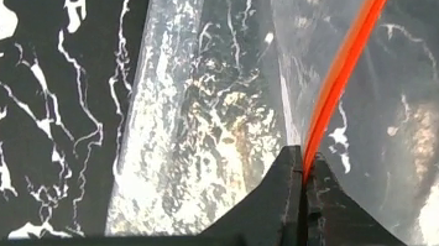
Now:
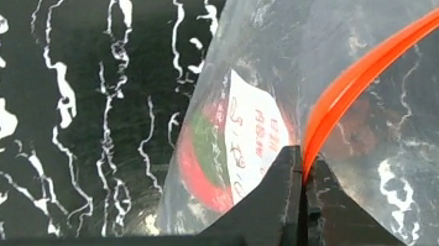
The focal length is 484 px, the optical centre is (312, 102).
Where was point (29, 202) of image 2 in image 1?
[30, 121]
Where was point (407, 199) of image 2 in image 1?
out of view
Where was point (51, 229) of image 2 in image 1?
[55, 157]
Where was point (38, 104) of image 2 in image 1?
[42, 0]
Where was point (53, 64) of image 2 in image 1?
out of view
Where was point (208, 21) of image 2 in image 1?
out of view
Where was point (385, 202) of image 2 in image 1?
out of view
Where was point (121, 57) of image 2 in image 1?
out of view
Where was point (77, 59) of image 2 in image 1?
out of view
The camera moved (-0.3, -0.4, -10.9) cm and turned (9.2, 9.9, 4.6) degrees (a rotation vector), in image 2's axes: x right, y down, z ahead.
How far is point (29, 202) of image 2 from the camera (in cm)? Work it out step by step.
In image 1: (30, 121)
Lens distortion: small
With the camera's turn undone = (30, 121) rotated by (-9.2, -9.9, -4.6) degrees = (-99, 238)
Shift in x = -99 − 29 = -128 px
Pixels from centre = -99 − 312 = -411 px
Depth = (focal length × move right − pixels from centre × move ahead) ÷ shift = (484 × (-0.3) − (-411) × (-10.9)) ÷ (-128) = (-145.2 − 4479.9) ÷ (-128) = -4625.1 ÷ (-128) = 36.1 cm
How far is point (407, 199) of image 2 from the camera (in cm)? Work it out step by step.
In image 1: out of view, so can't triangulate
Depth ≈ 39.5 cm
